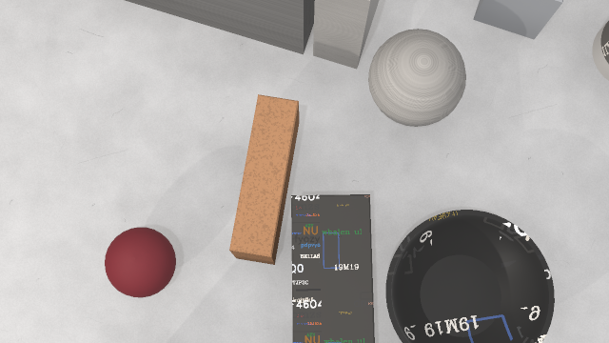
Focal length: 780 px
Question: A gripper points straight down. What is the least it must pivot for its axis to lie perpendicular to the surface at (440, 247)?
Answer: 42°

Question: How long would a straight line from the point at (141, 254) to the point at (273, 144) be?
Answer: 94 millimetres

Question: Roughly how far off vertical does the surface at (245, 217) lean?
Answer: 90°

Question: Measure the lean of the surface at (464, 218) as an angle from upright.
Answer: 23°

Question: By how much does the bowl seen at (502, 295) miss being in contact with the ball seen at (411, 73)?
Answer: 53 millimetres

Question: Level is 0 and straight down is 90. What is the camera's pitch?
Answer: 78°

